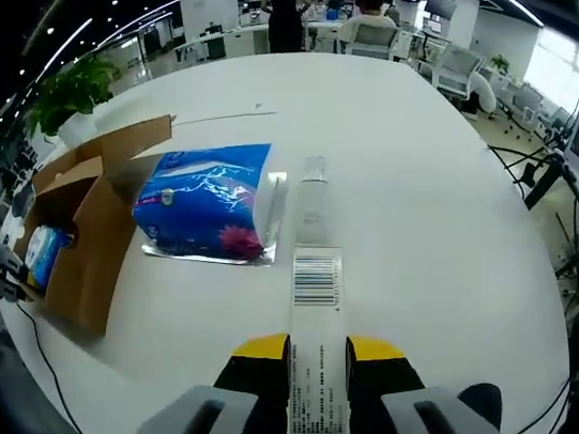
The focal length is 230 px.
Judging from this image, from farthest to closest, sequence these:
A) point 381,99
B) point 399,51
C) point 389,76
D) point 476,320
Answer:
point 399,51 → point 389,76 → point 381,99 → point 476,320

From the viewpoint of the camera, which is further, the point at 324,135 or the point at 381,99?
the point at 381,99

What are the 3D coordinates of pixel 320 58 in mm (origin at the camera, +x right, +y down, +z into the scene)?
(95, -581, 665)

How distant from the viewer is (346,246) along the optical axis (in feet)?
0.684

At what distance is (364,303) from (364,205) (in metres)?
0.108

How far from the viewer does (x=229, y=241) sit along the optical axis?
0.193 m

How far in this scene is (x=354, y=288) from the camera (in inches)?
7.20

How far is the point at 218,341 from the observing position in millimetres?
162

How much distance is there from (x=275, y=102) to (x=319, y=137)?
0.162 m

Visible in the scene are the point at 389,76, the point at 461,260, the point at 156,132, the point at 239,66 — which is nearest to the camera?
the point at 461,260

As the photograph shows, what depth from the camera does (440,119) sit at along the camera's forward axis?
37.7cm

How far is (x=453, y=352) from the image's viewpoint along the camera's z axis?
0.132 m

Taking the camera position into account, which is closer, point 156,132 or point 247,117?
point 156,132

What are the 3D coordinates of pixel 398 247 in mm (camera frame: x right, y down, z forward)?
(108, 29, 203)

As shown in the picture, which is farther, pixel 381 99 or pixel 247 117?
pixel 381 99

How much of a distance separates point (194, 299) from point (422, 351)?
0.683 ft

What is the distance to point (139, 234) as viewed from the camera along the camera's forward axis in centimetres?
23.6

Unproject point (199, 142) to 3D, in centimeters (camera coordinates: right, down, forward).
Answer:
(-15.1, -12.5, 34.2)

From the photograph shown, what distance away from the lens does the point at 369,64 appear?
626mm

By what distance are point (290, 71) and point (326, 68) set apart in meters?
0.110

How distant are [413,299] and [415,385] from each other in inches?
5.33

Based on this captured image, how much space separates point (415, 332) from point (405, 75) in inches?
30.17

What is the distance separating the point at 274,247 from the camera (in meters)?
0.212
